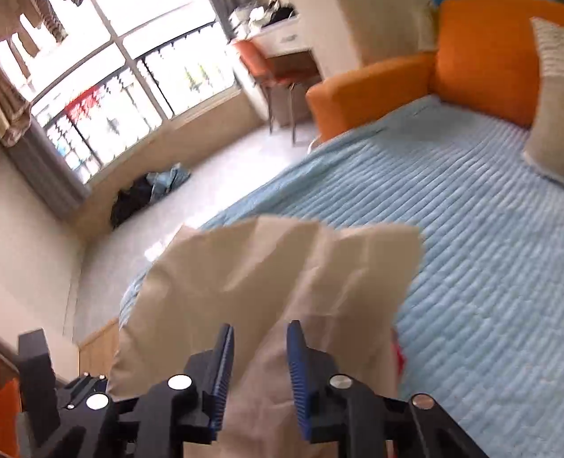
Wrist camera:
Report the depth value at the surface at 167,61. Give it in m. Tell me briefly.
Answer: The surface at 167,61 has a depth from the camera of 1.805 meters.
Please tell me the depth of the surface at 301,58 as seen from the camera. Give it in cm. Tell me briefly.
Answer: From where the picture was taken, the surface at 301,58 is about 167.5 centimeters away.
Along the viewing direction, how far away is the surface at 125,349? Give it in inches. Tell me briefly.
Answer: Measured from the camera, the surface at 125,349 is 8.0 inches away.
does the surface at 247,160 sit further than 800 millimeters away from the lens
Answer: Yes
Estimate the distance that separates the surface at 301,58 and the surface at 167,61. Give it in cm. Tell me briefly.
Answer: The distance from the surface at 301,58 to the surface at 167,61 is 106.9 centimeters.
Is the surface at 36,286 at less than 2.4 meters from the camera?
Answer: Yes
